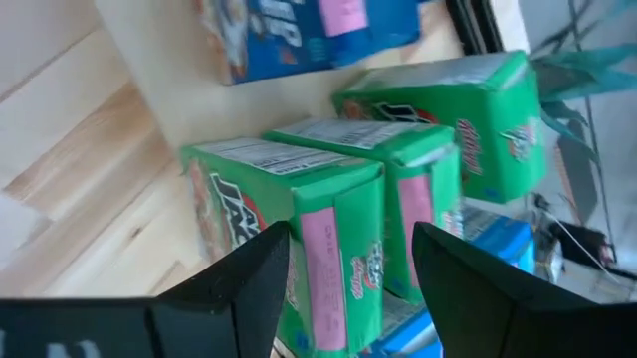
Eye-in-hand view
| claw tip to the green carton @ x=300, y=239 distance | 1.7 cm |
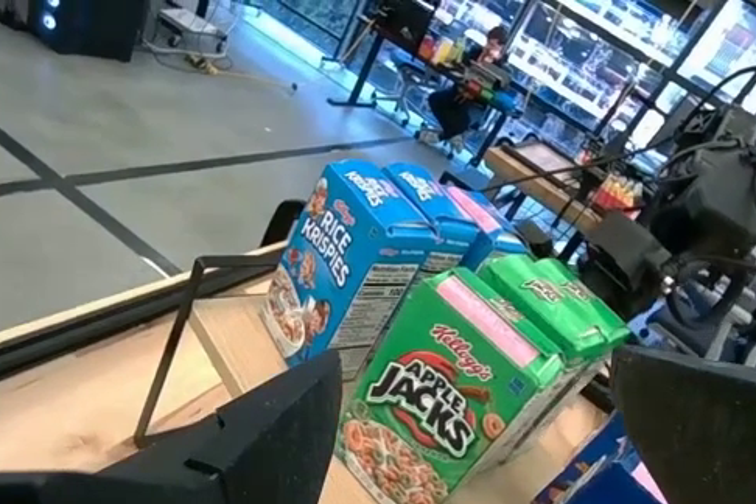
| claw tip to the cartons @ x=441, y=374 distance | 13.7 cm |
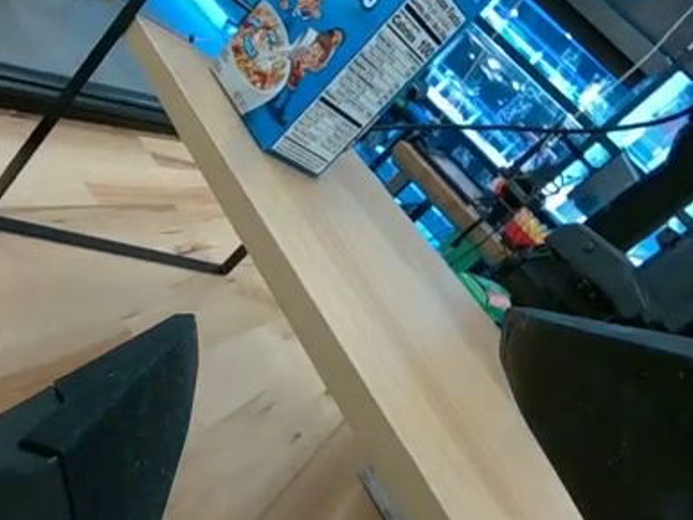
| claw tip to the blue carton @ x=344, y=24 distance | 17.5 cm |
